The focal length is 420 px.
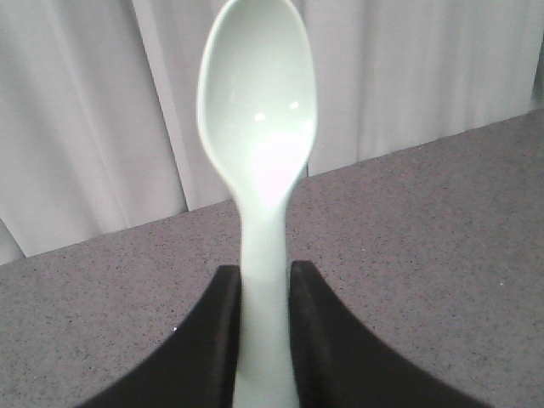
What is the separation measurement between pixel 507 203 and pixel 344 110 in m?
0.290

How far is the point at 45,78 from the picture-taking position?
21.95 inches

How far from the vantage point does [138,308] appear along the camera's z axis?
587 millimetres

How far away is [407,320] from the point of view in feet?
1.717

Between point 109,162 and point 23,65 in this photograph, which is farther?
point 109,162

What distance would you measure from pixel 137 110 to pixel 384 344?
589mm

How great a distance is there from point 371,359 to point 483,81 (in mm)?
841

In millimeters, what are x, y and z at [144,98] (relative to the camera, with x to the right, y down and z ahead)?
(-168, -128, 607)

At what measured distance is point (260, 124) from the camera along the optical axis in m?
0.140

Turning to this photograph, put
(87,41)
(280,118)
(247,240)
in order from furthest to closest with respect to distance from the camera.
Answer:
(87,41) > (280,118) > (247,240)

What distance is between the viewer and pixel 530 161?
0.726 meters

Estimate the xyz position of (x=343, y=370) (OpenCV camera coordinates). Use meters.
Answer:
(0.013, 0.030, 0.068)

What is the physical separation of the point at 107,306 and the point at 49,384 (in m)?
0.116

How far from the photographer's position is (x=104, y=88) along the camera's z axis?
57.5cm

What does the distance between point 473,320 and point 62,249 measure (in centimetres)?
61.5

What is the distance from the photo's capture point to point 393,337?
0.509m

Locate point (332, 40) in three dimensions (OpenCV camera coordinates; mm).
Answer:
(105, -216, 622)

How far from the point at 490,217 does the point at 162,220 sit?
20.57 inches

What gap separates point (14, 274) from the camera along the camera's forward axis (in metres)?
0.664

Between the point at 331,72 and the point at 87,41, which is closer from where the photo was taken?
the point at 87,41

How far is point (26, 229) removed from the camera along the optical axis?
66.4 cm

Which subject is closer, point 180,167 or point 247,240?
point 247,240

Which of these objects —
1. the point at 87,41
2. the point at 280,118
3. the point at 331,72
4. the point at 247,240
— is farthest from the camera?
the point at 331,72
